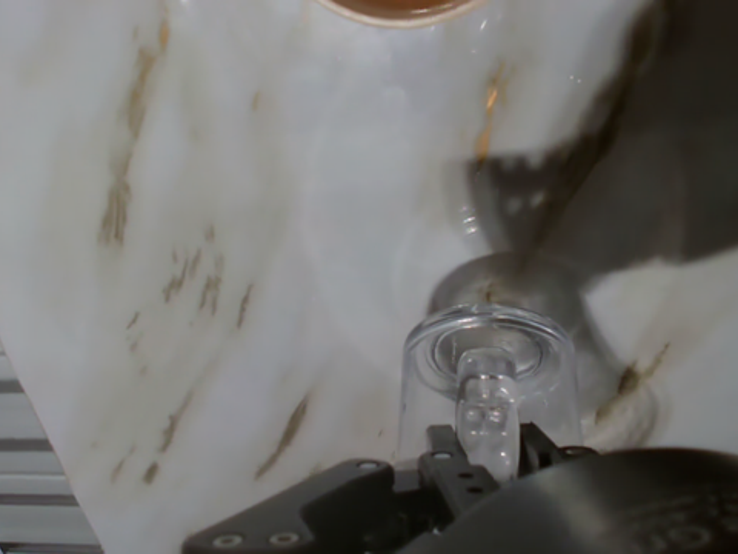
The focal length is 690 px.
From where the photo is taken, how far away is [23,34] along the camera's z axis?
0.311 m

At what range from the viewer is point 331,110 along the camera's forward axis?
0.304m

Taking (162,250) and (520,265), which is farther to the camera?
(162,250)

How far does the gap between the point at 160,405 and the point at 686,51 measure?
0.316 m

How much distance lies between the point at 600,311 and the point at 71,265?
10.51 inches

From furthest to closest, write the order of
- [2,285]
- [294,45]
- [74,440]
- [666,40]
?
1. [74,440]
2. [2,285]
3. [294,45]
4. [666,40]

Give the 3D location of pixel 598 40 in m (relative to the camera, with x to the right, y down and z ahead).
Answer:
(0.090, -0.093, 0.275)

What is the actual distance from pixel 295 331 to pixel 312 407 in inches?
1.89

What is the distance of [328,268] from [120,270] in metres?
0.110

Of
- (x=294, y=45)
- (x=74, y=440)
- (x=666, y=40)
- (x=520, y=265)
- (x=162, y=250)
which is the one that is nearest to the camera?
(x=666, y=40)

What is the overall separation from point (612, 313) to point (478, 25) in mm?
145

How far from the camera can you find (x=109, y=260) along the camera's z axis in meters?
0.358

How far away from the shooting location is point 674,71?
0.276 m

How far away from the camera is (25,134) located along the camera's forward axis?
1.093 ft

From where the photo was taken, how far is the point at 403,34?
0.937 feet

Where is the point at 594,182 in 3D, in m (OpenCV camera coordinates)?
(0.097, -0.041, 0.300)

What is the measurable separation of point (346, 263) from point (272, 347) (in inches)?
2.58

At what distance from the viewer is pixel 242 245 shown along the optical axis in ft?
1.119

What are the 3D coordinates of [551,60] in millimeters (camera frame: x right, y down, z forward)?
(73, -87, 281)

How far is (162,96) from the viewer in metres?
0.313

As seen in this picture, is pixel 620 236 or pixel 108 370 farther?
pixel 108 370

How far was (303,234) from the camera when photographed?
0.333m
